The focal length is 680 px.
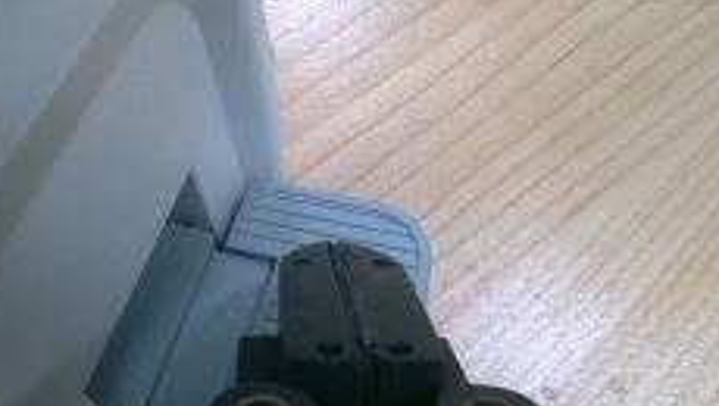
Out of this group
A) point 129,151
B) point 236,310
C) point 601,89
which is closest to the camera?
point 129,151

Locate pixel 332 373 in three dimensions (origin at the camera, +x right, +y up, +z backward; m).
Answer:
(-0.003, -0.019, -0.075)

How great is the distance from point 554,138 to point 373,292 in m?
0.08

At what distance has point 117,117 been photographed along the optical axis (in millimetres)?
82

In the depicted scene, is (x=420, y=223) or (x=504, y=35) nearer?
(x=420, y=223)

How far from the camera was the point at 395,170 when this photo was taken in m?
0.15

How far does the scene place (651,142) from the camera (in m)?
0.15

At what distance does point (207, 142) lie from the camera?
11.5 cm

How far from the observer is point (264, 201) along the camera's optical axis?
0.451 feet

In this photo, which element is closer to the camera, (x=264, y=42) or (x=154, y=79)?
(x=154, y=79)

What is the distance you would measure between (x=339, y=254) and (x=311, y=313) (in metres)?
0.02

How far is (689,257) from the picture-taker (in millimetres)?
135

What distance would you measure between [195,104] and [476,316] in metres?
0.06

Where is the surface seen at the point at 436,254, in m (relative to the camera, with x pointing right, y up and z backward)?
(0.015, -0.010, -0.137)

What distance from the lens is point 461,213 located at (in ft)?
0.47

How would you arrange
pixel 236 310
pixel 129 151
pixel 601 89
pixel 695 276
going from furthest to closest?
1. pixel 601 89
2. pixel 695 276
3. pixel 236 310
4. pixel 129 151

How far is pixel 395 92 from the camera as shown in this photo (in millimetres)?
164

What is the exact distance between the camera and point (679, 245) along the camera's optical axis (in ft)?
0.45

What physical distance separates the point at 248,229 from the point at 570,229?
63mm

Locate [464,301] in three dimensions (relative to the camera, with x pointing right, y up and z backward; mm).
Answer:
(19, -19, -131)

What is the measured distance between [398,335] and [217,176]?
5.6cm

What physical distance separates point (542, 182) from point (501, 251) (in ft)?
0.06

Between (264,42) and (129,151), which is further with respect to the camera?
(264,42)
